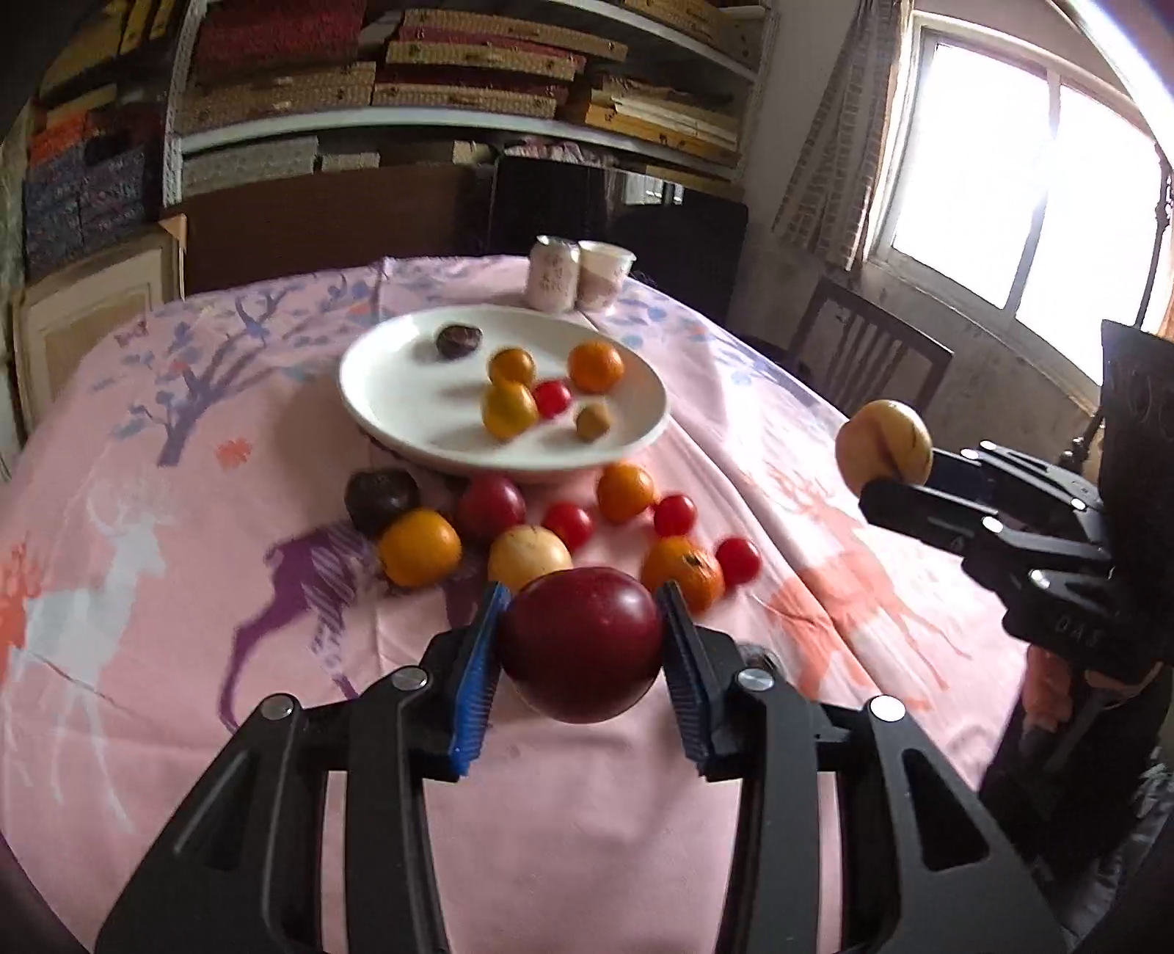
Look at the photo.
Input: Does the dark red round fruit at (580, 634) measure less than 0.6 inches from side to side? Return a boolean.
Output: False
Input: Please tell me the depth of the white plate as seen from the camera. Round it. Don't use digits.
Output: Thirteen inches.
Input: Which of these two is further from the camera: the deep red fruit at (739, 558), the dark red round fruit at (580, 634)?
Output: The deep red fruit.
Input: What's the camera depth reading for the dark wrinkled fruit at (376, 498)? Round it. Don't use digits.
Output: Nine inches.
